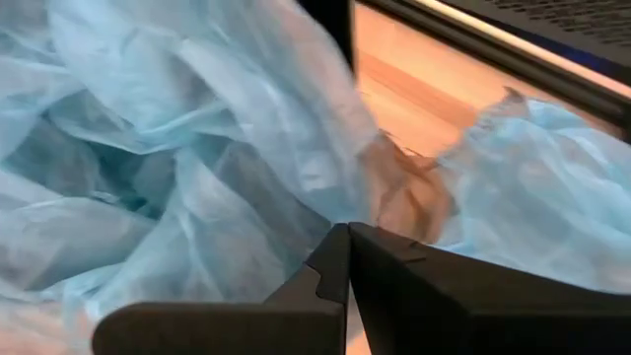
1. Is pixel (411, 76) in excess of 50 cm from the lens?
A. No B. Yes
A
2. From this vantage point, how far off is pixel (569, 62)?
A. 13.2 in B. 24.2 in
A
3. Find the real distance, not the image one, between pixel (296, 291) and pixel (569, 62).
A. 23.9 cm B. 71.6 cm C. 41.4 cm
C
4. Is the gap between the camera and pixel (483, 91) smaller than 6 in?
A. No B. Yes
A
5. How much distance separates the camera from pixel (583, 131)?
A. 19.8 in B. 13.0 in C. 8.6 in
C
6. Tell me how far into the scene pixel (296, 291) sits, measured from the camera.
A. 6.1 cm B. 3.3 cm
A
